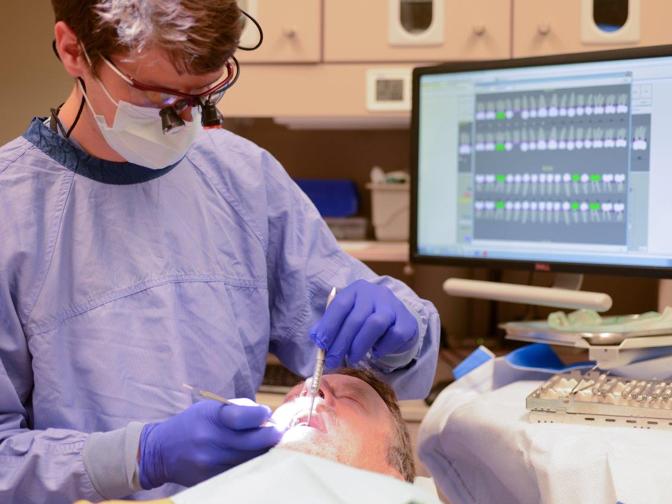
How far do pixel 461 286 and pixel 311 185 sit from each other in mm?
782

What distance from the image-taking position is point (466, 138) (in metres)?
1.58

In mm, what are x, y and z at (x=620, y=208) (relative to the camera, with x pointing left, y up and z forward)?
(-547, 84, 1375)

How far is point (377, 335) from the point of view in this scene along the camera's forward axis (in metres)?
1.03

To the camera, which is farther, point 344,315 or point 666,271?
point 666,271

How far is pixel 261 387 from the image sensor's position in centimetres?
162

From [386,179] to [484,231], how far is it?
50 centimetres

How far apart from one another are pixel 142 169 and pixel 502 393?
2.26 feet

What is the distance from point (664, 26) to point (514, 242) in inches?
26.5

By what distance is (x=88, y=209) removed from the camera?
41.3 inches

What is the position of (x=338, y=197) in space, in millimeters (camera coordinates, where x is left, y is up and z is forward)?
(-9, 162, 2137)

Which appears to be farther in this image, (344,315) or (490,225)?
(490,225)

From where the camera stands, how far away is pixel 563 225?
146cm

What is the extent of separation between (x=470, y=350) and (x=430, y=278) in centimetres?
26

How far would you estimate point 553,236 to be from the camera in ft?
4.83

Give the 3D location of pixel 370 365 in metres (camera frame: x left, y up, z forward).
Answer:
(-0.06, -0.19, 1.21)

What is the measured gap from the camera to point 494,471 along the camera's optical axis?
1.06 m

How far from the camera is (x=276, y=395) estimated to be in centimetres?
159

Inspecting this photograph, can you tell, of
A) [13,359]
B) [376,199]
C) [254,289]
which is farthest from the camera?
[376,199]

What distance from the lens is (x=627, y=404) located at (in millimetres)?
1000

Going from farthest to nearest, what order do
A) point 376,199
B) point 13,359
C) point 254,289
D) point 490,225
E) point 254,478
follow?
point 376,199, point 490,225, point 254,289, point 13,359, point 254,478

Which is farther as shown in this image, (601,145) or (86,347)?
(601,145)

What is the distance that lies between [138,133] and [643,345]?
86 centimetres
